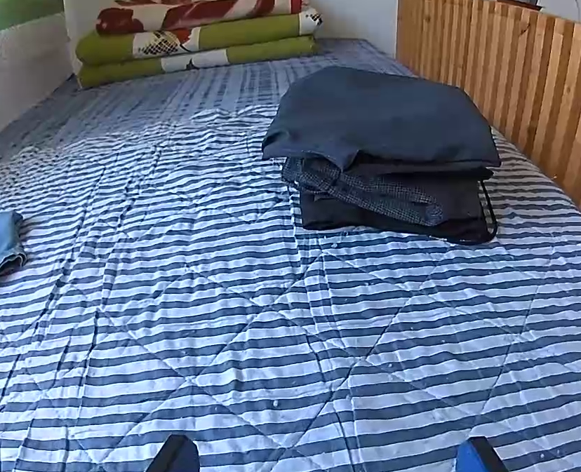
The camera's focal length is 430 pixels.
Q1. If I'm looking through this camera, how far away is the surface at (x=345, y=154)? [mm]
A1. 408 mm

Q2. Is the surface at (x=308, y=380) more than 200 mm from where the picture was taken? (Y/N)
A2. Y

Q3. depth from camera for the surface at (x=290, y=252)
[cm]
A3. 47.1 cm

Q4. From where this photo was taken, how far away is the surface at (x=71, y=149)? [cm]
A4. 86.2 cm

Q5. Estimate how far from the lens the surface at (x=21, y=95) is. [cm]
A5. 133.8 cm

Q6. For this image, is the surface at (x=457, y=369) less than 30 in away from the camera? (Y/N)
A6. Y

